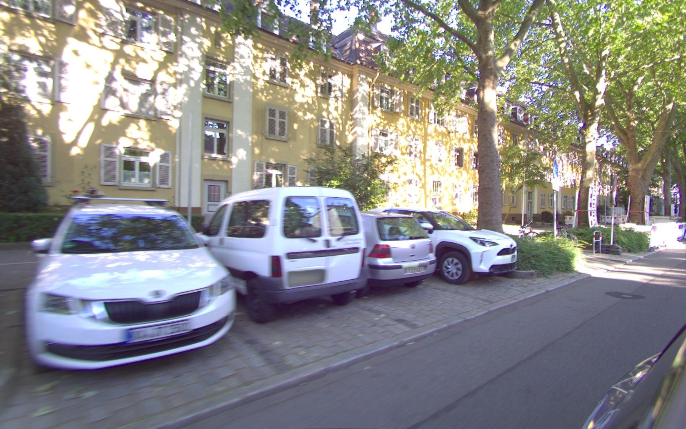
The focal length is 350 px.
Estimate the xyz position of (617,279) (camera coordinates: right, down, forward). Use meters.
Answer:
(6.60, 1.55, 8.37)

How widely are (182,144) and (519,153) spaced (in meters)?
27.7

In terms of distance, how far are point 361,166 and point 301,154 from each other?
3530 mm

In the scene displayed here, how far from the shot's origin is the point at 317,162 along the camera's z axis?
20985 mm

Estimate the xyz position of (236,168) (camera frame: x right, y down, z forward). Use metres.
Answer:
(-5.08, -2.00, 17.65)

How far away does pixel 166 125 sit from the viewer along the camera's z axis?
15718 millimetres

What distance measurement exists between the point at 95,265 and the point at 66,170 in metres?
13.1

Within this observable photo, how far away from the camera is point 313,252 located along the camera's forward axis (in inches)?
185

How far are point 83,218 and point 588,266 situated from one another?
11427 mm

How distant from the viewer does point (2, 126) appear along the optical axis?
1028cm

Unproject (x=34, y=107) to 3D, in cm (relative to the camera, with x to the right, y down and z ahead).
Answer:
(-1102, -361, 1287)

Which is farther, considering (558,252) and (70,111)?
(70,111)

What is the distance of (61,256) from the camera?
11.5 feet

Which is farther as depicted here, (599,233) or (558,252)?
(599,233)

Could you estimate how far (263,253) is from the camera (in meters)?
4.60

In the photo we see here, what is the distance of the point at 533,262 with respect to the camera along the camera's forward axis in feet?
28.0

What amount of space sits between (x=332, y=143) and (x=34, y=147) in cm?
1399

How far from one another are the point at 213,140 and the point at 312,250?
14235 millimetres

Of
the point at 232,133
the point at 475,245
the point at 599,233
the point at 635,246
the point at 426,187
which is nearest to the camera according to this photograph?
the point at 475,245

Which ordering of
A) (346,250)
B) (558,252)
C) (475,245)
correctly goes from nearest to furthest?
(346,250) → (475,245) → (558,252)

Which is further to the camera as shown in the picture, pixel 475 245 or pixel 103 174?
pixel 103 174

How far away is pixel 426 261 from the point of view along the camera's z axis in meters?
6.19

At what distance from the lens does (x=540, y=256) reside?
8.69 m
